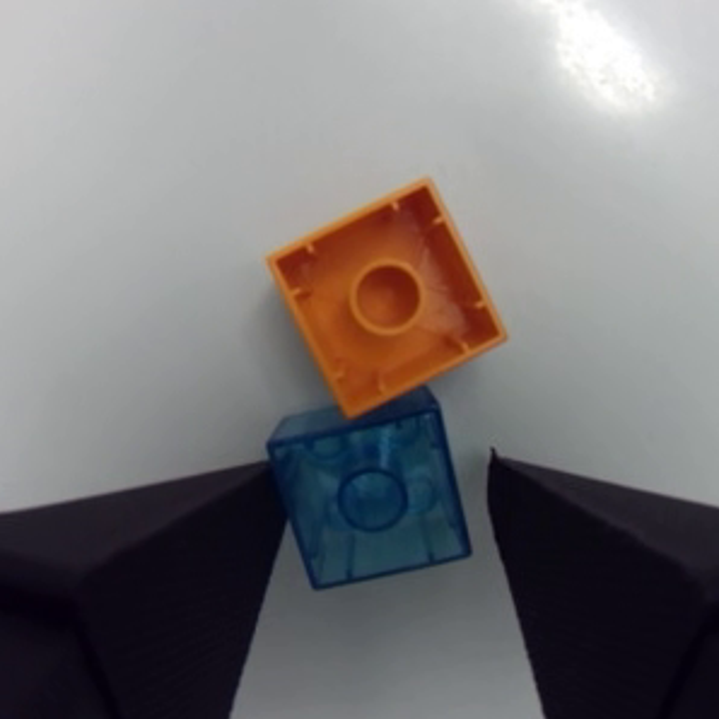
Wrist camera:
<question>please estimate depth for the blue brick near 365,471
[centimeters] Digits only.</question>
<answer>9.6</answer>
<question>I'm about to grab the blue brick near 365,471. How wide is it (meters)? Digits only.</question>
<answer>0.032</answer>
